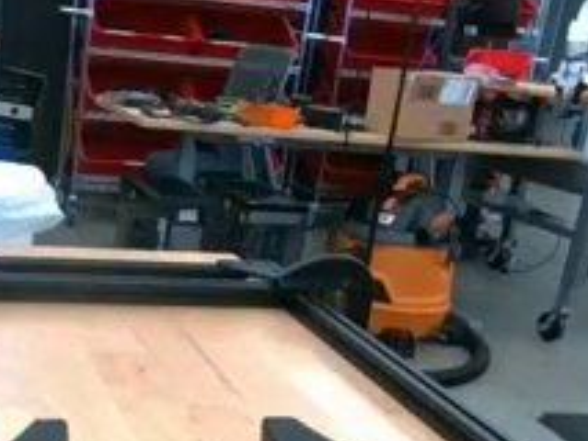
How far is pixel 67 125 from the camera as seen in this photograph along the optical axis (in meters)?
4.346

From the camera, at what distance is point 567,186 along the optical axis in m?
4.002

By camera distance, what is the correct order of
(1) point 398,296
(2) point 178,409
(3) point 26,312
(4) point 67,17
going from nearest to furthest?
(2) point 178,409
(3) point 26,312
(1) point 398,296
(4) point 67,17

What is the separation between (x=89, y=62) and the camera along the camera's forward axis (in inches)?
172.32

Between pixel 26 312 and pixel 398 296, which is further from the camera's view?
pixel 398 296

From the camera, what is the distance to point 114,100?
3.575 meters

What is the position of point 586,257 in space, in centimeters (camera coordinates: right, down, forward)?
(111.7, 16.2, 393.9)

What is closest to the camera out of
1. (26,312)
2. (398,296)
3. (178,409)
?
(178,409)

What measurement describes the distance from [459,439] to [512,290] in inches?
161.58

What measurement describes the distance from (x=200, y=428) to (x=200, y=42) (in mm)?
4144

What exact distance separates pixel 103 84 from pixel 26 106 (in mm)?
3928

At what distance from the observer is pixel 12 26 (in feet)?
14.268

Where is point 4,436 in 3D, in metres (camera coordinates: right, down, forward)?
(-0.168, 0.126, 0.495)

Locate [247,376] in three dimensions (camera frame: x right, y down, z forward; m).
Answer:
(-0.036, 0.115, 0.663)

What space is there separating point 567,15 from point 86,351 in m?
5.758

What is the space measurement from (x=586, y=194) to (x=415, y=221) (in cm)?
87.9

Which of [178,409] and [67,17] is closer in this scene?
[178,409]

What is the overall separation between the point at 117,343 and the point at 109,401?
110 mm

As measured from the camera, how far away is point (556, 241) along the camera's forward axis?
209.05 inches

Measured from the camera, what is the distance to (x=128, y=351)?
0.664m

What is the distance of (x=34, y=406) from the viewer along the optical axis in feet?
1.773

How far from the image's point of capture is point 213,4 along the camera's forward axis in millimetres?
4614
